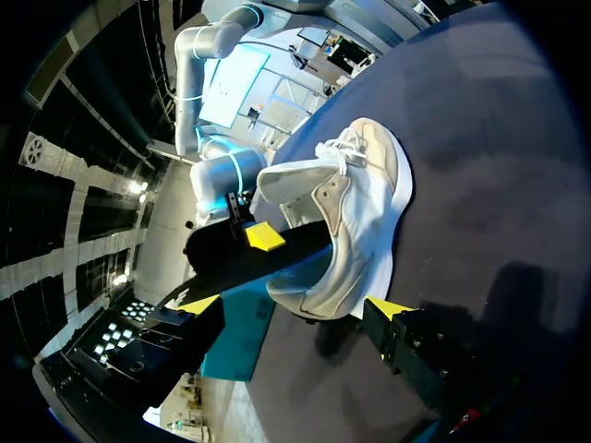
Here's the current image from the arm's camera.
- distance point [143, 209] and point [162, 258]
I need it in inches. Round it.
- That's roughly 81 inches.
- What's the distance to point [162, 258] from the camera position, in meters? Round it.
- Estimated at 6.25 meters.
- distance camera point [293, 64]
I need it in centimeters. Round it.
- The depth is 252 centimeters.
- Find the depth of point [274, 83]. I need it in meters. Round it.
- About 2.80 meters from the camera.
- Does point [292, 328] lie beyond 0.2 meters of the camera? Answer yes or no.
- yes
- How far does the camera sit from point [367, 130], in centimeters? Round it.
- 22 centimeters, roughly.
